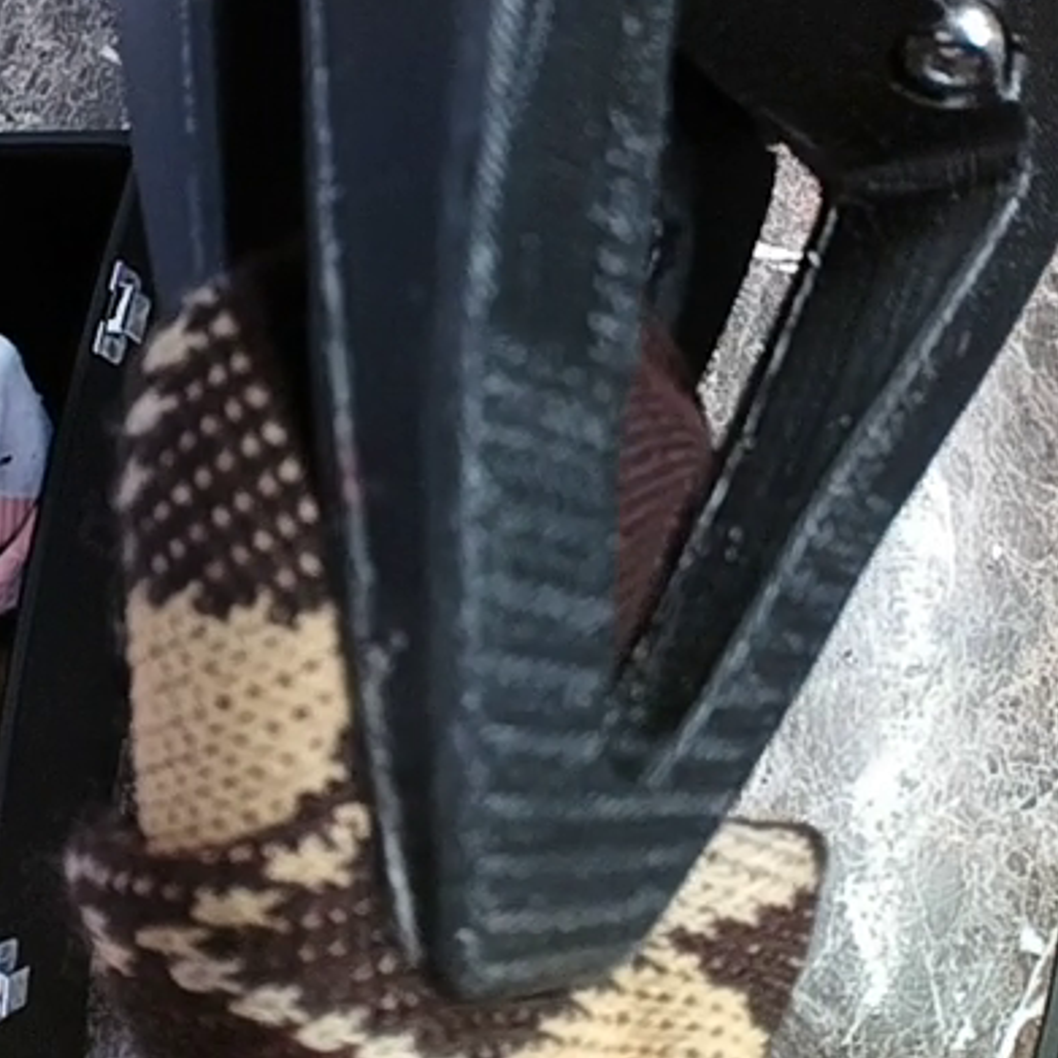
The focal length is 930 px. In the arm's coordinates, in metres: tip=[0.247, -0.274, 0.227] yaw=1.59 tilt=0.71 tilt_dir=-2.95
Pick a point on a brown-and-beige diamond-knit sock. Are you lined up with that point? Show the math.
Brown-and-beige diamond-knit sock: pixel (220, 523)
Spot straight below the gripper: (538, 755)
Error right in the picture: about -0.004 m
Error up in the picture: about 0.035 m
Picture right, in the arm's axes = (cos(yaw), sin(yaw)) = (cos(1.59), sin(1.59)) = (-0.019, 1.000)
Picture up, in the arm's axes = (-sin(yaw), cos(yaw)) = (-1.000, -0.019)
Move = error right * picture right + error up * picture up = -0.004 * (-0.019, 1.000) + 0.035 * (-1.000, -0.019) = (-0.035, -0.005) m
Target = tip + move = (0.247, -0.274) + (-0.035, -0.005) = (0.212, -0.279) m
Distance to move = sqrt((-0.035)^2 + (-0.005)^2) = 0.035 m
Lined up (within 0.02 m)? 0.035 >= 0.02, so no
